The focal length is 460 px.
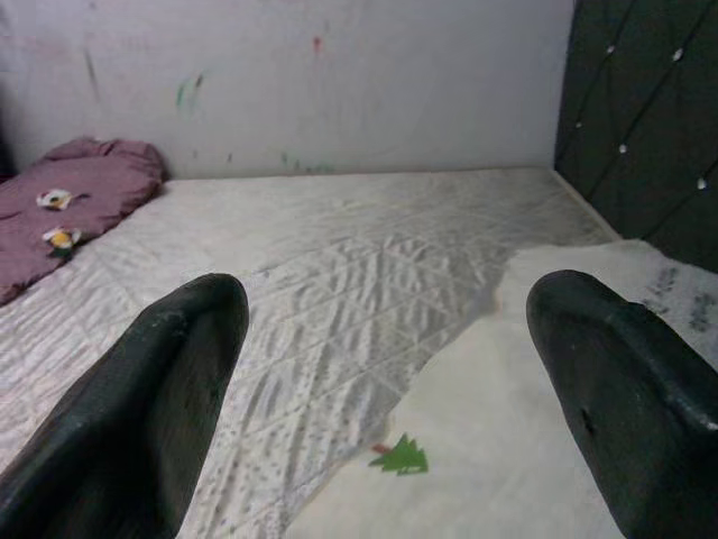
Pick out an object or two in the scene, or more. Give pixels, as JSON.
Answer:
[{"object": "purple cushion", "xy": [79, 185]}]

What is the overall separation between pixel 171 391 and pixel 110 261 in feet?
3.538

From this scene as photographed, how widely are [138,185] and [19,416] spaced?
85.7cm

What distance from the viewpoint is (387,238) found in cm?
100.5

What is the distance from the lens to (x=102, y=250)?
105.9 cm

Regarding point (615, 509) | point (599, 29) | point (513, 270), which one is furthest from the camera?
point (599, 29)

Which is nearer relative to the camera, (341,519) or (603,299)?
(603,299)

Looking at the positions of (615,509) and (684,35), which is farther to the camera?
(684,35)

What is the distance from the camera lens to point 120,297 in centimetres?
86.5

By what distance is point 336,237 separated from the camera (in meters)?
1.030

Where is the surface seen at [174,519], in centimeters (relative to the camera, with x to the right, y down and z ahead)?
(-2.9, 3.8, 7.0)

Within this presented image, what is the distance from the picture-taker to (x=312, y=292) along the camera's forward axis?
83.2 centimetres

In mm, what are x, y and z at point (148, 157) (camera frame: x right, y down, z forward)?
(-666, -349, 1432)

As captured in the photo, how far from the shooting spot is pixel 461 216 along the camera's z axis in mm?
1082

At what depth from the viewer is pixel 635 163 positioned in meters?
0.865

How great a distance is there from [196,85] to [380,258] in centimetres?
88.7

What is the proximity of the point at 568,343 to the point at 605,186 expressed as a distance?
1.046 meters

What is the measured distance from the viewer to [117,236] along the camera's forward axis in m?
1.127
